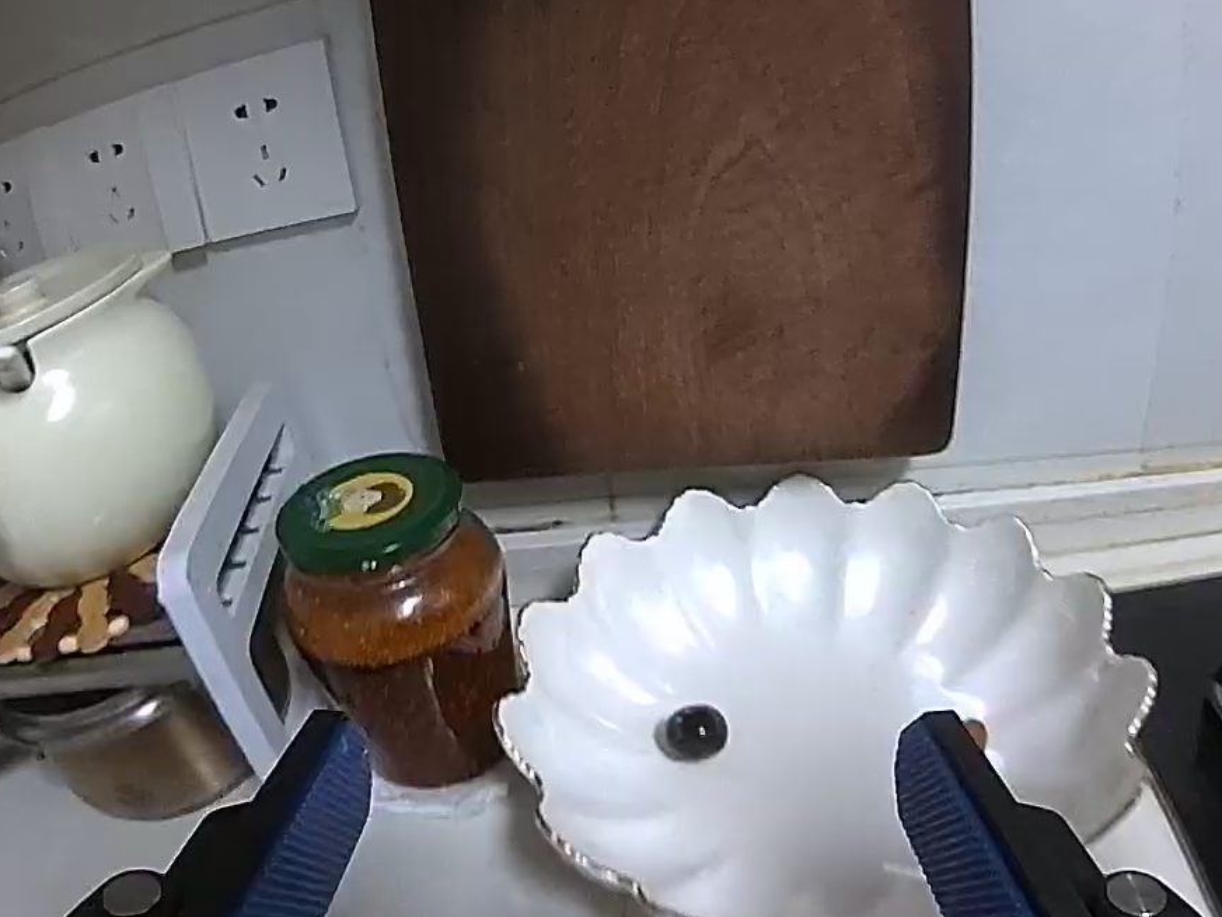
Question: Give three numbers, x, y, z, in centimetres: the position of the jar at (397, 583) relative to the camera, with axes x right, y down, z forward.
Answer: (-9.4, 3.5, 33.5)

